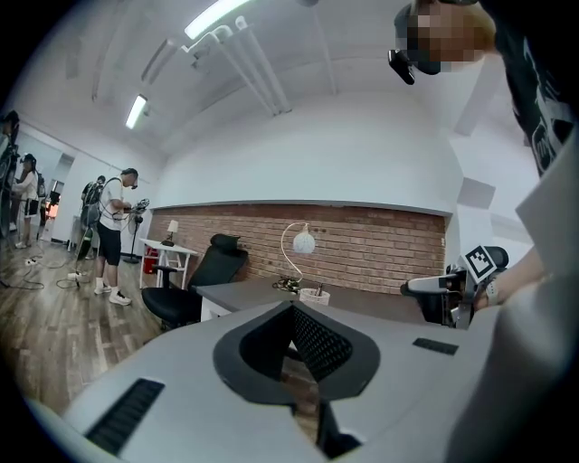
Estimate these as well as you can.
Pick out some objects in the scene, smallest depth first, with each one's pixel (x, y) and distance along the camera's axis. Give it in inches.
white basket: [306, 295]; 14.5 in
black office chair: [176, 307]; 26.0 in
dark tangled item: [286, 284]; 29.9 in
small white table lamp: [304, 243]; 30.4 in
white side table: [176, 266]; 61.0 in
small white table lamp: [173, 227]; 68.8 in

